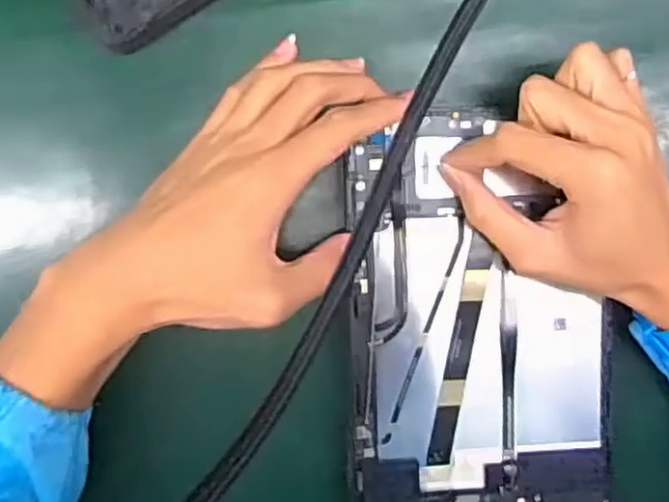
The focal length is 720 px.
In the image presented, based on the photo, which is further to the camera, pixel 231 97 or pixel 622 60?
pixel 231 97

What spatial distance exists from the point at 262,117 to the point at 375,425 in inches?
7.10

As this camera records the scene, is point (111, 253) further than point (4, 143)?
No

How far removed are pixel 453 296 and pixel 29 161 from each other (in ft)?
0.809

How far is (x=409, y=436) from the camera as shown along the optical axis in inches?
16.22

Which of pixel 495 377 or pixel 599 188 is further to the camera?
pixel 495 377

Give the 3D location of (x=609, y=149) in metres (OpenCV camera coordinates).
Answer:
(0.132, -0.049, 0.334)

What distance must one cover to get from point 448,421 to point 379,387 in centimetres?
4.6

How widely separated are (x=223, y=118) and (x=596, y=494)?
29.7 centimetres

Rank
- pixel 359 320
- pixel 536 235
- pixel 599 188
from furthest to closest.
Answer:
pixel 359 320, pixel 536 235, pixel 599 188

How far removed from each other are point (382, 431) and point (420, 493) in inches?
1.68

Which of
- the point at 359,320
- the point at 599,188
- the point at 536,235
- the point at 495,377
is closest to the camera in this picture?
the point at 599,188

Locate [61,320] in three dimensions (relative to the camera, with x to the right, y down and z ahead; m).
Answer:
(-0.126, 0.033, 0.358)

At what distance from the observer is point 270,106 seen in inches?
15.04

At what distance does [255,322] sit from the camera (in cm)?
35.8

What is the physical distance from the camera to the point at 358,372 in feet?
1.337

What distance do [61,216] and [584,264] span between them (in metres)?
0.286

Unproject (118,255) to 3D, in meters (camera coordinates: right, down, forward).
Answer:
(-0.103, 0.002, 0.364)

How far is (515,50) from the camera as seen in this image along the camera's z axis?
1.378ft

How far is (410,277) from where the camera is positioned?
40.3 centimetres

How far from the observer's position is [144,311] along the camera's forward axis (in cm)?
36.0

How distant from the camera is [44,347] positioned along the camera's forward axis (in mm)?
358

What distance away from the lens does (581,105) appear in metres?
0.342
